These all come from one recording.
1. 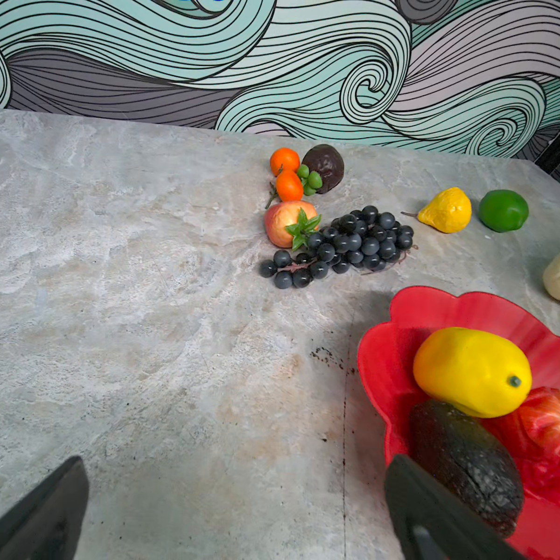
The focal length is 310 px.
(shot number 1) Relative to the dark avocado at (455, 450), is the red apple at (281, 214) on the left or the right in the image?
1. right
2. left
2. left
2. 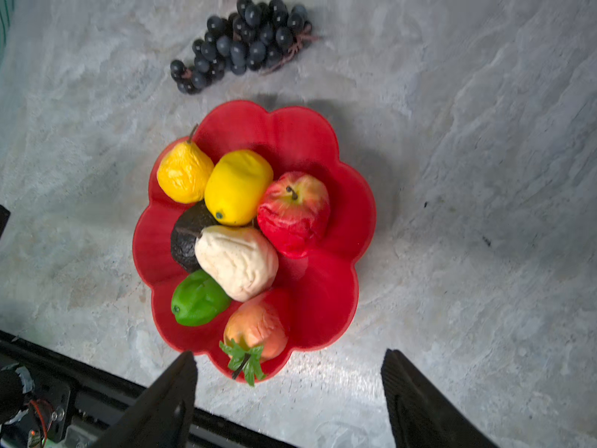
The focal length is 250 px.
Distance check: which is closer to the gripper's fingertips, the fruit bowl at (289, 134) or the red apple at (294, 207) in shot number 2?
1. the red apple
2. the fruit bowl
1. the red apple
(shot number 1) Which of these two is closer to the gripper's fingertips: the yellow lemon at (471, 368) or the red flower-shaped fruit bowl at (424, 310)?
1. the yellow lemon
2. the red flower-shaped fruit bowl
1. the yellow lemon
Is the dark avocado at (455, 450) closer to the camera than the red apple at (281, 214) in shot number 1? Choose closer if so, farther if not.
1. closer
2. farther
1. closer
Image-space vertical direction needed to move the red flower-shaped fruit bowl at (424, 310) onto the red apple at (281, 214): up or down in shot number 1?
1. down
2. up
2. up
